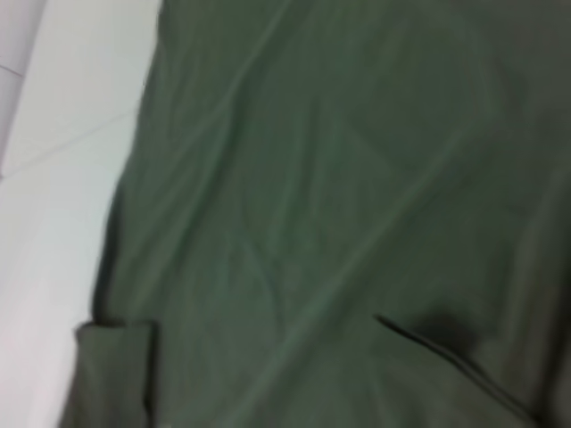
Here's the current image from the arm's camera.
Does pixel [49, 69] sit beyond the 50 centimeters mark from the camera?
Yes

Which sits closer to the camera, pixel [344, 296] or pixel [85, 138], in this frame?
Pixel [344, 296]

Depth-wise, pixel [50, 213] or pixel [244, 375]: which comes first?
Pixel [244, 375]

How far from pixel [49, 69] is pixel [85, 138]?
Around 24.2 centimeters

